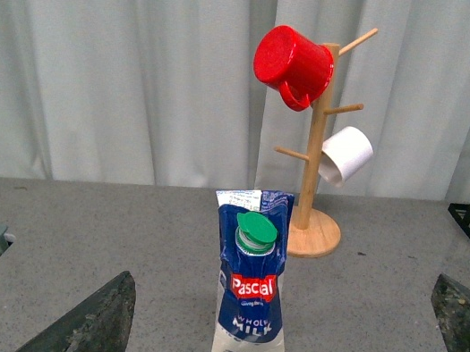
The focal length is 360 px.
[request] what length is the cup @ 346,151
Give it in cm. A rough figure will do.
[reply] Looks like 9 cm.
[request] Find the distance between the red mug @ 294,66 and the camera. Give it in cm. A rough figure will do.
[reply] The camera is 38 cm from the red mug @ 294,66.
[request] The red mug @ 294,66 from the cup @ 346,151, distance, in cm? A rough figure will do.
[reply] approx 17 cm
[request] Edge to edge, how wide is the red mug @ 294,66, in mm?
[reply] Around 91 mm across.
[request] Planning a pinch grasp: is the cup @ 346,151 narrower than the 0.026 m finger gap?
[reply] No.
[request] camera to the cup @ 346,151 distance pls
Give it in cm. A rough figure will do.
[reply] Roughly 51 cm.
